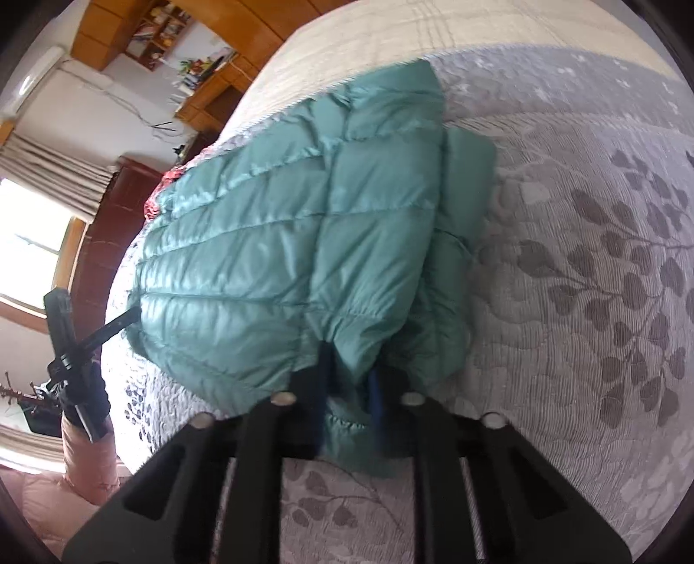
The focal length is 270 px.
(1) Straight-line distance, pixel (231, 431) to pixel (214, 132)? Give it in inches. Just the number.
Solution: 121.5
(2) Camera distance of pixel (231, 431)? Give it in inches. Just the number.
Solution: 2.8
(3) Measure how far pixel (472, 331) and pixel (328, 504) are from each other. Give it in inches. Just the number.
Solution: 6.2
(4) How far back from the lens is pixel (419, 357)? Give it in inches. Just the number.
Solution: 4.8
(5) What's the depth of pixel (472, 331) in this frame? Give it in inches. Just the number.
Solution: 5.6
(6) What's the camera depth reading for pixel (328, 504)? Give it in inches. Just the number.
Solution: 5.8
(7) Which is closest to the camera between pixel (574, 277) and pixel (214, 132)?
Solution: pixel (574, 277)
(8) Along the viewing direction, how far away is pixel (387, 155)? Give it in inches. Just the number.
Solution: 5.3
